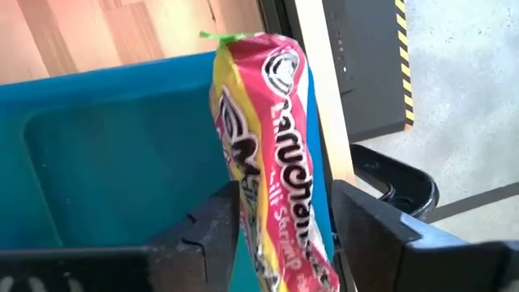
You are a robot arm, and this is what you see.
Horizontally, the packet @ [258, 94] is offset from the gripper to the left.
